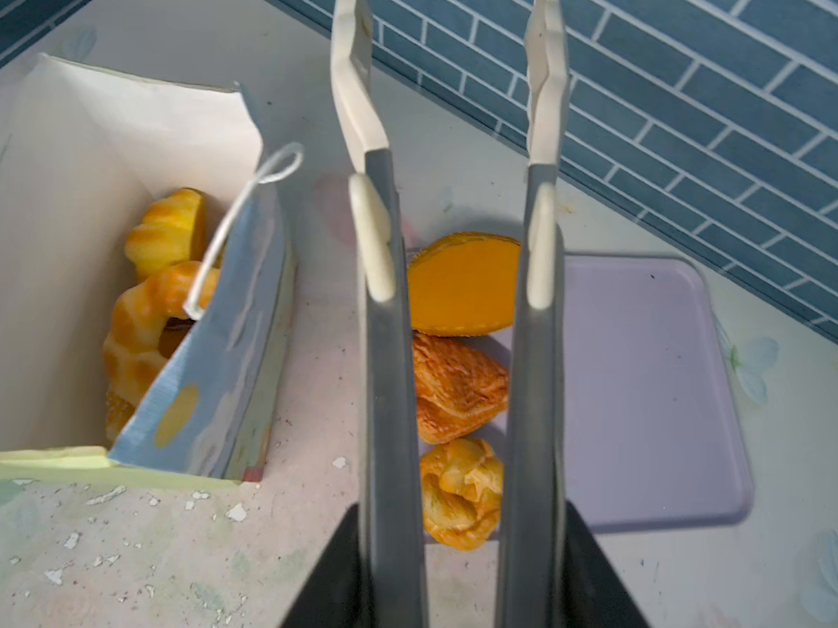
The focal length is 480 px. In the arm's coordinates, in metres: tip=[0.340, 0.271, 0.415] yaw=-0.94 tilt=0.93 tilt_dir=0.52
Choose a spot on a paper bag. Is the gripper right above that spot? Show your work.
Paper bag: pixel (68, 217)
Going straight down, the gripper lands at: (385, 507)
Error right in the image: about -0.219 m
Error up in the image: about 0.161 m
Image right, in the arm's axes = (cos(yaw), sin(yaw)) = (cos(-0.94), sin(-0.94)) = (0.590, -0.808)
Image up, in the arm's axes = (-sin(yaw), cos(yaw)) = (0.808, 0.590)
Move = error right * image right + error up * image up = -0.219 * (0.590, -0.808) + 0.161 * (0.808, 0.590) = (0.001, 0.272) m
Target = tip + move = (0.340, 0.271) + (0.001, 0.272) = (0.341, 0.543) m
Distance to move = sqrt(0.001^2 + 0.272^2) = 0.272 m
Lined up (within 0.02 m)? 0.272 >= 0.02, so no
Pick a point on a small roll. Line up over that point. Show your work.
Small roll: pixel (461, 493)
Going straight down, the gripper lands at: (385, 507)
Error right in the image: about 0.065 m
Error up in the image: about 0.012 m
Image right, in the arm's axes = (cos(yaw), sin(yaw)) = (cos(-0.94), sin(-0.94)) = (0.590, -0.808)
Image up, in the arm's axes = (-sin(yaw), cos(yaw)) = (0.808, 0.590)
Move = error right * image right + error up * image up = 0.065 * (0.590, -0.808) + 0.012 * (0.808, 0.590) = (0.048, -0.045) m
Target = tip + move = (0.340, 0.271) + (0.048, -0.045) = (0.388, 0.226) m
Distance to move = sqrt(0.048^2 + (-0.045)^2) = 0.066 m
Already lined up (within 0.02 m)? 0.066 >= 0.02, so no
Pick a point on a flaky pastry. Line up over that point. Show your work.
Flaky pastry: pixel (455, 387)
Going straight down, the gripper lands at: (385, 507)
Error right in the image: about 0.057 m
Error up in the image: about 0.093 m
Image right, in the arm's axes = (cos(yaw), sin(yaw)) = (cos(-0.94), sin(-0.94)) = (0.590, -0.808)
Image up, in the arm's axes = (-sin(yaw), cos(yaw)) = (0.808, 0.590)
Move = error right * image right + error up * image up = 0.057 * (0.590, -0.808) + 0.093 * (0.808, 0.590) = (0.109, 0.009) m
Target = tip + move = (0.340, 0.271) + (0.109, 0.009) = (0.449, 0.280) m
Distance to move = sqrt(0.109^2 + 0.009^2) = 0.109 m
Already lined up (within 0.02 m)? 0.109 >= 0.02, so no
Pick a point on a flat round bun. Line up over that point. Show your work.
Flat round bun: pixel (461, 284)
Going straight down, the gripper lands at: (385, 507)
Error right in the image: about 0.062 m
Error up in the image: about 0.187 m
Image right, in the arm's axes = (cos(yaw), sin(yaw)) = (cos(-0.94), sin(-0.94)) = (0.590, -0.808)
Image up, in the arm's axes = (-sin(yaw), cos(yaw)) = (0.808, 0.590)
Move = error right * image right + error up * image up = 0.062 * (0.590, -0.808) + 0.187 * (0.808, 0.590) = (0.188, 0.060) m
Target = tip + move = (0.340, 0.271) + (0.188, 0.060) = (0.528, 0.331) m
Distance to move = sqrt(0.188^2 + 0.060^2) = 0.197 m
Already lined up (within 0.02 m)? 0.197 >= 0.02, so no
